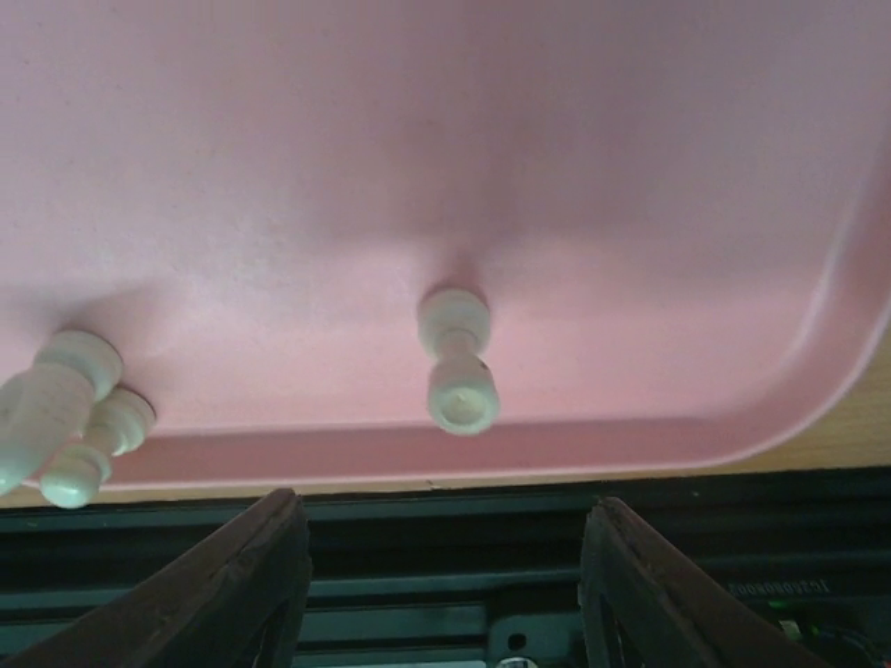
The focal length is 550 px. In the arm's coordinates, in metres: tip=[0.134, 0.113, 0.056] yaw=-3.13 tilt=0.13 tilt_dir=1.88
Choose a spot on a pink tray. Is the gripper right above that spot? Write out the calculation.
Pink tray: at (242, 184)
Where the gripper would land: (446, 372)
Offset right in the picture ≈ -0.040 m
Offset up in the picture ≈ 0.047 m
Picture right, in the arm's axes = (cos(yaw), sin(yaw)) = (cos(-3.13), sin(-3.13)) = (-1.000, -0.012)
Picture up, in the arm's axes = (-sin(yaw), cos(yaw)) = (0.012, -1.000)
Move = offset right × picture right + offset up × picture up = -0.040 × (-1.000, -0.012) + 0.047 × (0.012, -1.000) = (0.041, -0.047) m
Goal = tip + move = (0.134, 0.113) + (0.041, -0.047) = (0.175, 0.066) m
Length of the move = √(0.041² + (-0.047)²) = 0.062 m
Lined up (within 0.02 m)? 0.062 ≥ 0.02, so no
